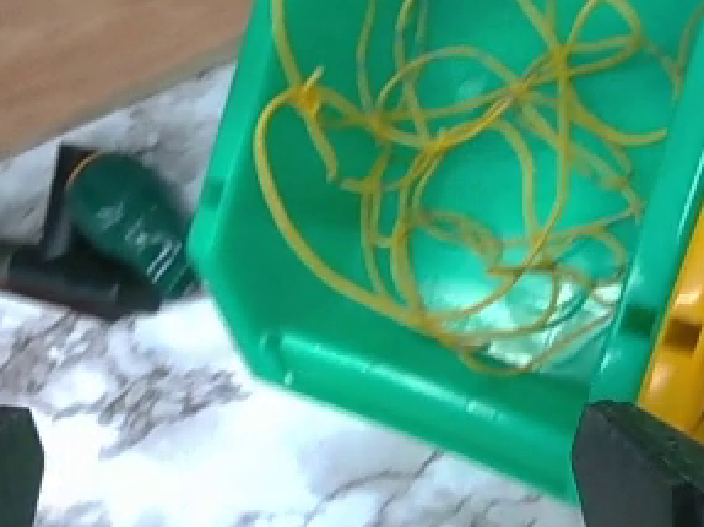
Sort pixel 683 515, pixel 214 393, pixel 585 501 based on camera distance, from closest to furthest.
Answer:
pixel 683 515 < pixel 585 501 < pixel 214 393

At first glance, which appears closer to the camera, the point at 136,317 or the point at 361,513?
the point at 361,513

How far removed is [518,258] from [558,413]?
53mm

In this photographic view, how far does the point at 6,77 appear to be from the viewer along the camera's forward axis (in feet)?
1.252

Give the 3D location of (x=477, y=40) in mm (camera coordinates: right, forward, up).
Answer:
(38, 297, 68)

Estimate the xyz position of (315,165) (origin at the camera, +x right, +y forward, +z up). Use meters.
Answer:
(-0.010, 0.271, 0.027)

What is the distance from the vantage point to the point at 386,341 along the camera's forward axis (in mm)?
280

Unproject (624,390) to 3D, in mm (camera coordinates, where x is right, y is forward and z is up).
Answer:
(57, 202, -27)

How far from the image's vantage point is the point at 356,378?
0.273 m

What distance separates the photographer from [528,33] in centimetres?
29.0

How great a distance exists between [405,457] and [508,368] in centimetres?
5.6

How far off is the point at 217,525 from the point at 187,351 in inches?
2.51

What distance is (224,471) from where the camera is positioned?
0.342 metres

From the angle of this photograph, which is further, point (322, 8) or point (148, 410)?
point (148, 410)

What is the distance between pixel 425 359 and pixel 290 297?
4.3 centimetres

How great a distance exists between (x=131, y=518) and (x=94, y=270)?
3.77 inches

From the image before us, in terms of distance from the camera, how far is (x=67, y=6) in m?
0.367

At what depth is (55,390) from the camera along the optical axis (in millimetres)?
380

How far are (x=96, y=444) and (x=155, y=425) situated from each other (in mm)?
30

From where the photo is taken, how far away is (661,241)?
7.84 inches

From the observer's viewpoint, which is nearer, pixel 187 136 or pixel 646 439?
pixel 646 439

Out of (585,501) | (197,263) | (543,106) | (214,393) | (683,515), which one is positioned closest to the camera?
(683,515)

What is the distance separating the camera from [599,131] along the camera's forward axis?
275 millimetres
